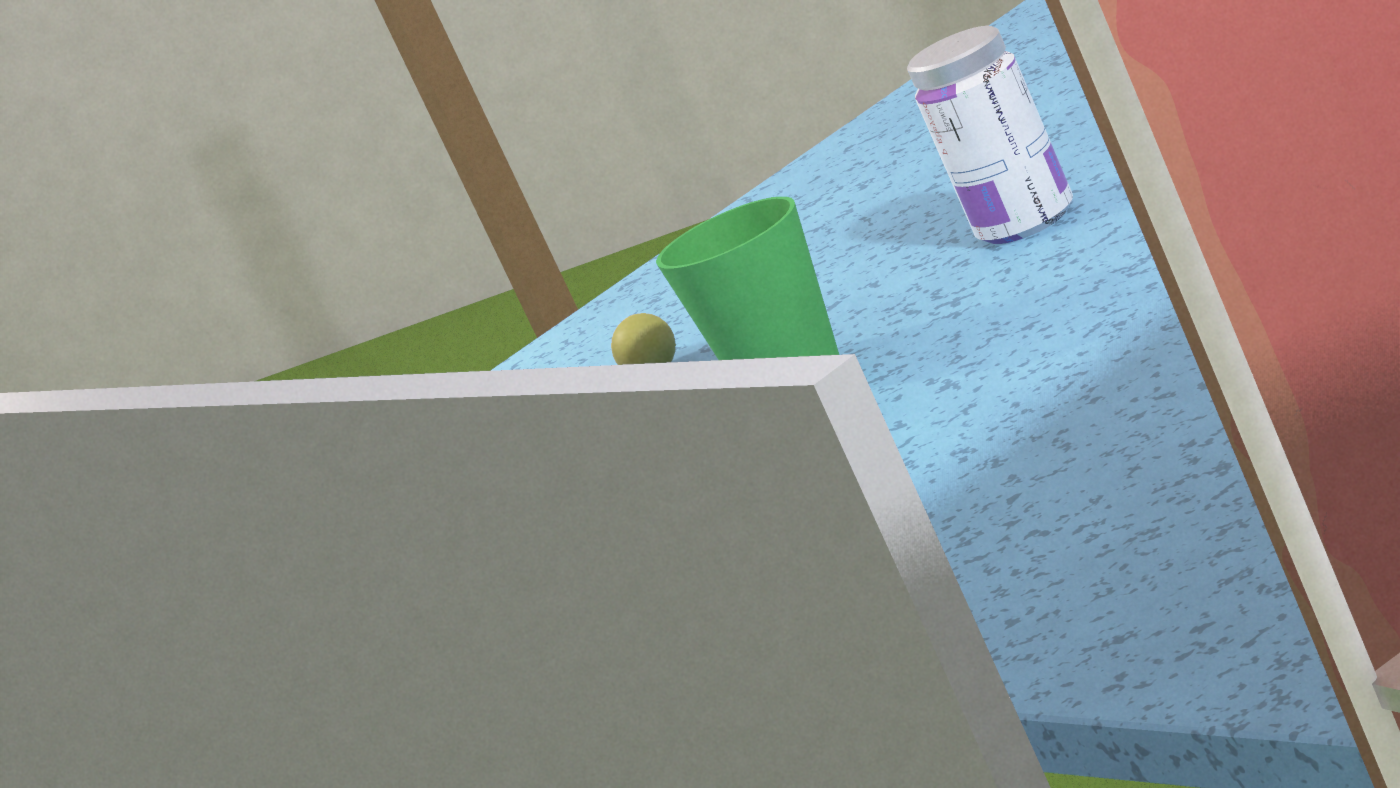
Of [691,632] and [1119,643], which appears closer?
[691,632]

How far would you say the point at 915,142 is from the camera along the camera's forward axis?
2327mm

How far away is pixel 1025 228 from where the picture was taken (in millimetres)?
2017

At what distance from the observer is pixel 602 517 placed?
3.991ft

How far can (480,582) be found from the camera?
130.6 cm

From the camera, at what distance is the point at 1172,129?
1.18m

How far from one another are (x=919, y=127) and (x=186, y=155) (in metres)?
2.91

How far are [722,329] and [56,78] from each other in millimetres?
3351

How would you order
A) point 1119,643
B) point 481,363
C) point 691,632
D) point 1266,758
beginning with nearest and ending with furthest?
point 691,632
point 1266,758
point 1119,643
point 481,363

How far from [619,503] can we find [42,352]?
13.842ft

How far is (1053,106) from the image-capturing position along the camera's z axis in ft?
7.42

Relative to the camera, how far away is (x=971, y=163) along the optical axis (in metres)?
2.01

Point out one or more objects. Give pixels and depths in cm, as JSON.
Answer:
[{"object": "cup", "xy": [751, 283], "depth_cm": 191.0}, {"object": "ball", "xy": [643, 340], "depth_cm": 206.8}]

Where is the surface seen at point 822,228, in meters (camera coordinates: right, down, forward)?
(0.080, -0.109, 2.231)

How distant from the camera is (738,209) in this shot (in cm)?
197.9

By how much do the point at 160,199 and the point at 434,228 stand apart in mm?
432

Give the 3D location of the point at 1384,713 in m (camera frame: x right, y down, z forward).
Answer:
(0.208, 0.097, 1.031)

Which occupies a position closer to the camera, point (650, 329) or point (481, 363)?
point (650, 329)
